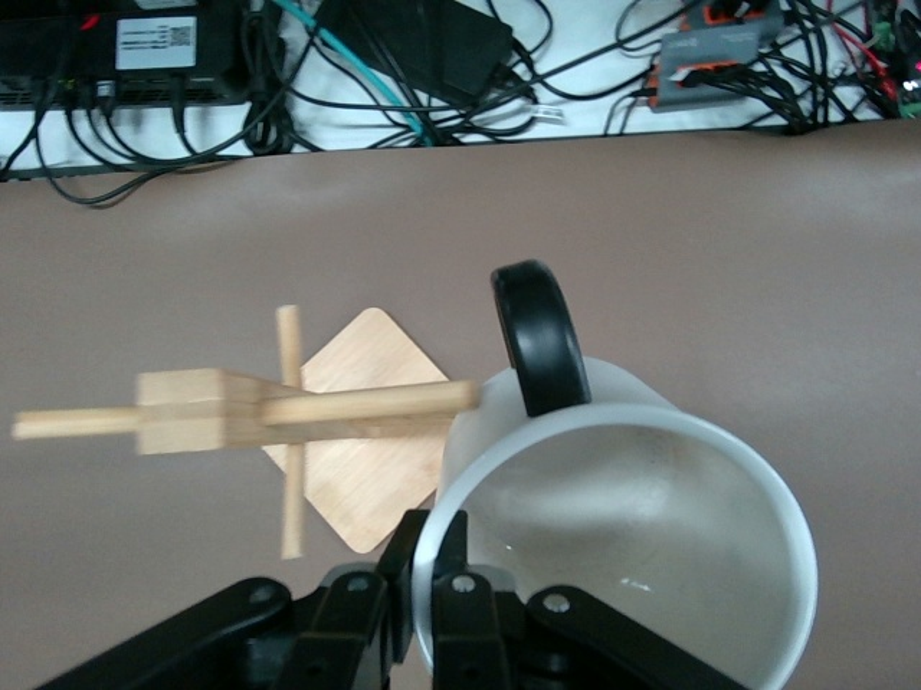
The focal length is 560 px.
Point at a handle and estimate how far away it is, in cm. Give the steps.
Pixel: (544, 355)
Edge pixels: (507, 344), (572, 327)
Apparent span = sqrt((572 - 507)**2 + (344 - 327)**2) = 67 px
Real span ~ 1.6 cm
Depth = focal length * real span / apparent span = 560 * 1.6 / 67 = 13.4 cm
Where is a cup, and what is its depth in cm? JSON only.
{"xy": [593, 488], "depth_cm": 20.4}
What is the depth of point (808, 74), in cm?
54.6
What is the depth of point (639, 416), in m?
0.12
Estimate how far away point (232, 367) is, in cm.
51.2
